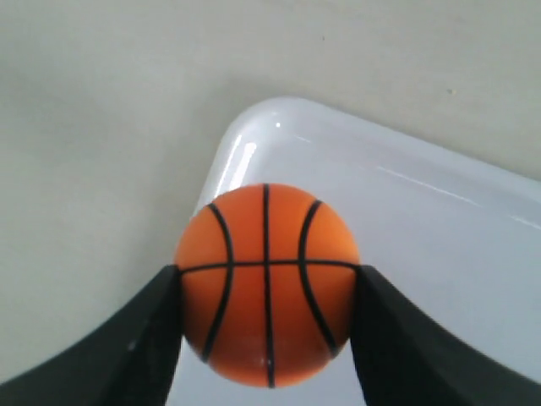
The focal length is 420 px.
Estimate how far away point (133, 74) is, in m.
0.210
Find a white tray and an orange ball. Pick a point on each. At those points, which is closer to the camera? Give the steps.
White tray: pixel (445, 223), depth ≈ 17.7 cm
Orange ball: pixel (267, 257), depth ≈ 10.4 cm
Depths: 10.4 < 17.7
Answer: orange ball
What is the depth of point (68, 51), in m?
0.217
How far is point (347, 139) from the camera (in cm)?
18.4
